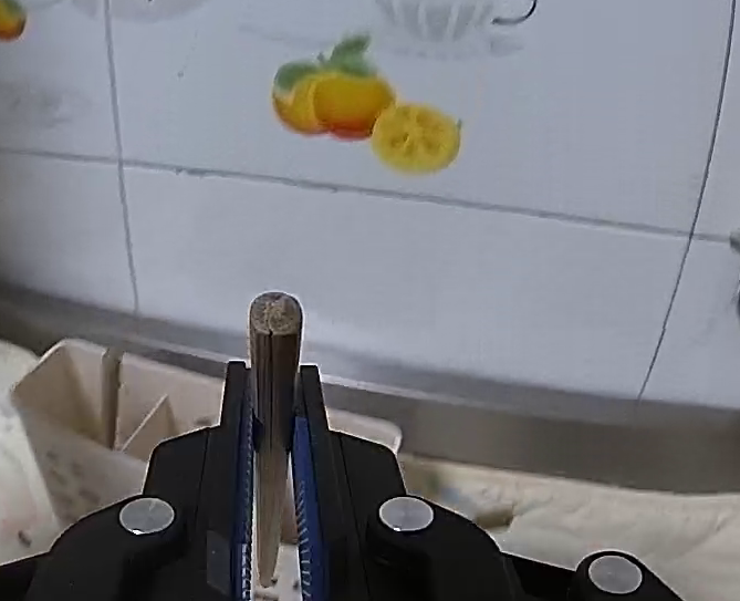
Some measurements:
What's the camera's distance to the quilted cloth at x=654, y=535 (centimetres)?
39.3 cm
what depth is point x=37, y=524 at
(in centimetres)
40.6 cm
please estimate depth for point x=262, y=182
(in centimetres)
37.3 cm
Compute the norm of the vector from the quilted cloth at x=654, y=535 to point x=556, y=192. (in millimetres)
230 mm
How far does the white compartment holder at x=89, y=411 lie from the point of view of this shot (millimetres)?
369 mm
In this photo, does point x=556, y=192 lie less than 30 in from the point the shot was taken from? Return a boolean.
true
